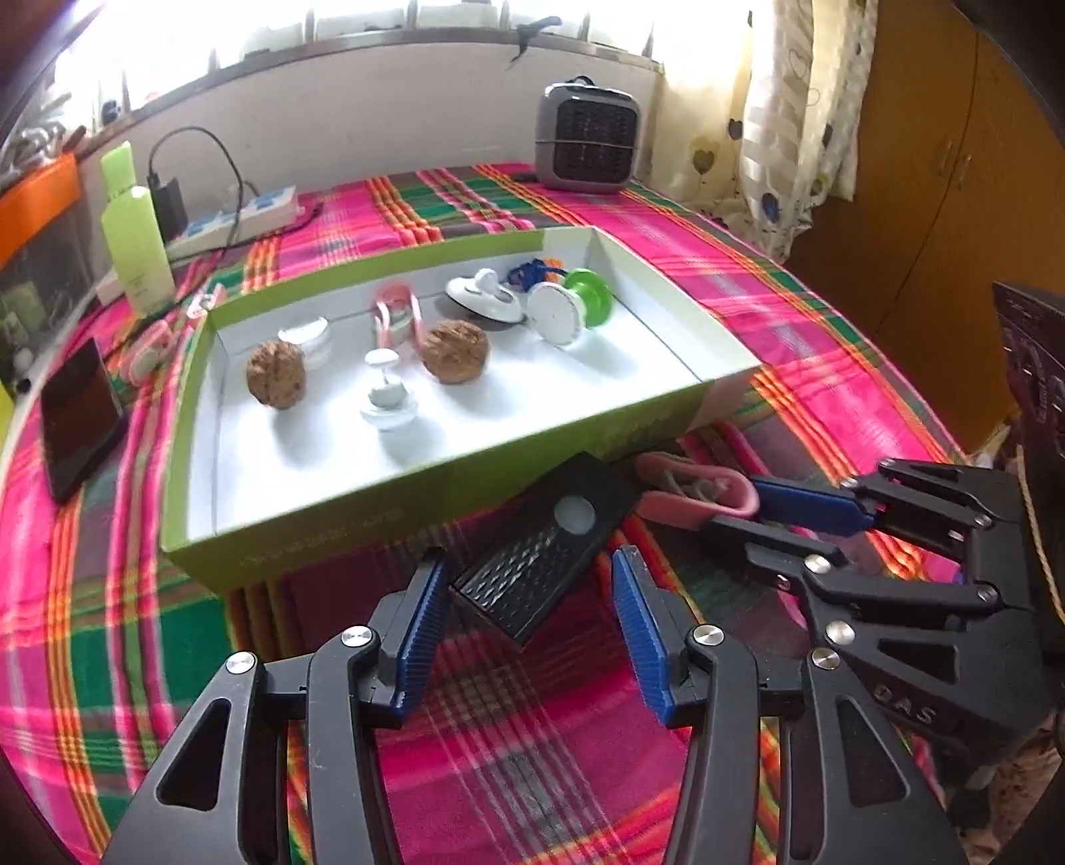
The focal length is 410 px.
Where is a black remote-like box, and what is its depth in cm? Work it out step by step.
Pixel: (546, 549)
Endpoints: (508, 517), (581, 573)
Size in the image = sqrt((581 - 508)**2 + (573 - 517)**2) = 92 px
True size ~ 2.8 cm
Distance from the camera = focal length * true size / size in the image = 410 * 2.8 / 92 = 12.5 cm
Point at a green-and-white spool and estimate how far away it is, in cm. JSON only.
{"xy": [566, 310], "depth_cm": 18.6}
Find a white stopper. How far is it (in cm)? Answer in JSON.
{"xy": [386, 400], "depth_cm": 15.1}
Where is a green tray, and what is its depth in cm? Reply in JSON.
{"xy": [413, 492], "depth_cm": 11.7}
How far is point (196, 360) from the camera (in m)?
0.137
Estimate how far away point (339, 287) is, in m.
0.191
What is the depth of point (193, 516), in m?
0.108
